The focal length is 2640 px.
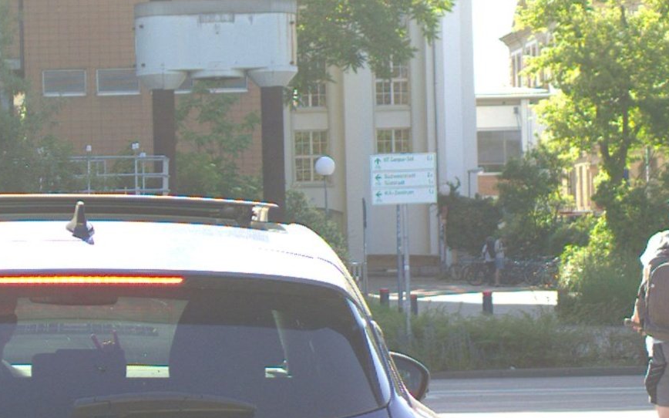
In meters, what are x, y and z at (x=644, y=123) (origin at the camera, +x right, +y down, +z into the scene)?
(9.23, -2.54, 79.48)

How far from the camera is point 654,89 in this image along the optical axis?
7725cm

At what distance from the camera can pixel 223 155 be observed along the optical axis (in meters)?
63.8

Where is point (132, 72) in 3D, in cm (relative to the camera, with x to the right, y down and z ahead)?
(-608, -409, 7953)

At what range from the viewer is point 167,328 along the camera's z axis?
503cm

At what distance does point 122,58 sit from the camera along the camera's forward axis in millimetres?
79388

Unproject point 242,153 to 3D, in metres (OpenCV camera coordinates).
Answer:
(-2.33, -1.39, 66.76)

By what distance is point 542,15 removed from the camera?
79640 mm

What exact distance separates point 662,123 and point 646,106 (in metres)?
3.02

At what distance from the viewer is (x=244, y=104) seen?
225 feet

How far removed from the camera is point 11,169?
134 ft

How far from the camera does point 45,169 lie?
4102 centimetres

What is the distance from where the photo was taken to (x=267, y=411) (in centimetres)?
513

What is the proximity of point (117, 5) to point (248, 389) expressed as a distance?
246 ft
